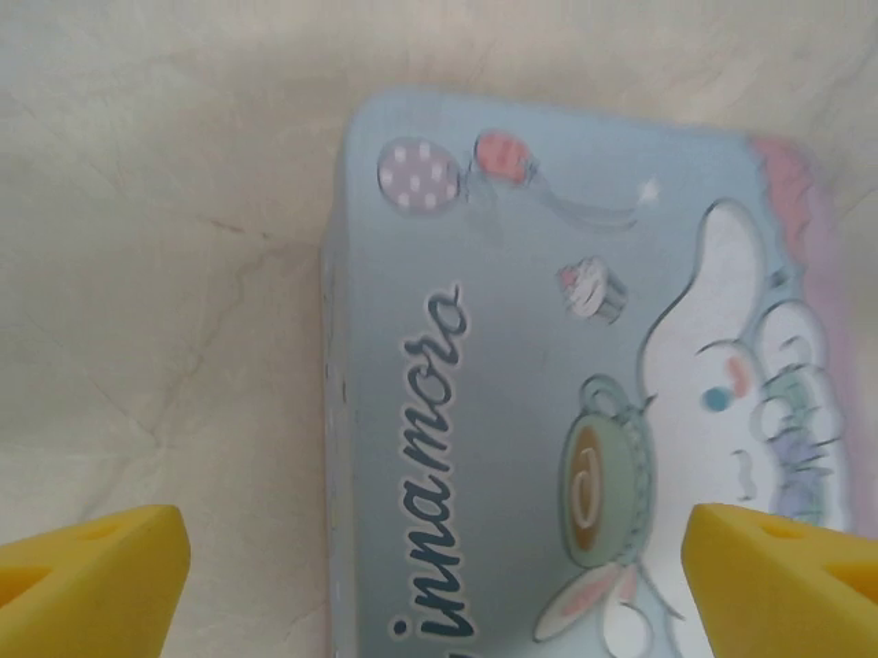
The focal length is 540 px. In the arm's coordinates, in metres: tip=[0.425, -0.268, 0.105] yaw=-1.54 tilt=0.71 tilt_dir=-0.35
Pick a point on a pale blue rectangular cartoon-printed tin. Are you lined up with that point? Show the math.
Pale blue rectangular cartoon-printed tin: at (586, 342)
Where the gripper would land, going straight down: (426, 529)
Offset right in the image ~ 0.035 m
Offset up in the image ~ 0.036 m
Image right, in the arm's axes = (cos(yaw), sin(yaw)) = (cos(-1.54), sin(-1.54)) = (0.031, -1.000)
Image up, in the arm's axes = (-sin(yaw), cos(yaw)) = (1.000, 0.031)
Move = offset right * image right + offset up * image up = 0.035 * (0.031, -1.000) + 0.036 * (1.000, 0.031) = (0.037, -0.034) m
Target = tip + move = (0.425, -0.268) + (0.037, -0.034) = (0.462, -0.302) m
Length of the move = sqrt(0.037**2 + (-0.034)**2) = 0.050 m
Lined up (within 0.02 m)? 0.050 >= 0.02, so no
